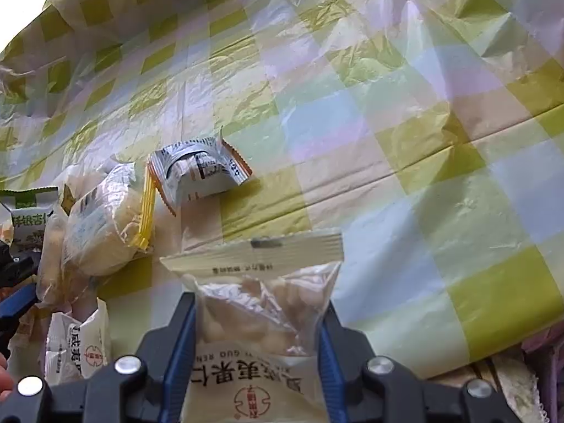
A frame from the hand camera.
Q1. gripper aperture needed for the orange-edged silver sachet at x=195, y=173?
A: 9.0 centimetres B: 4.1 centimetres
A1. B: 4.1 centimetres

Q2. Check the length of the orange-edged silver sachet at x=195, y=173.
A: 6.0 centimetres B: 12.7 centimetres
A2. A: 6.0 centimetres

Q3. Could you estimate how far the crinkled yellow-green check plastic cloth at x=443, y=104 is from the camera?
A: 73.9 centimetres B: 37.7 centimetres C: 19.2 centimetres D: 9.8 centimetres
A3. C: 19.2 centimetres

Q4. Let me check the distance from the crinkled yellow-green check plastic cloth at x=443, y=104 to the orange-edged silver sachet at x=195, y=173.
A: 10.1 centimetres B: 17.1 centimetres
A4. B: 17.1 centimetres

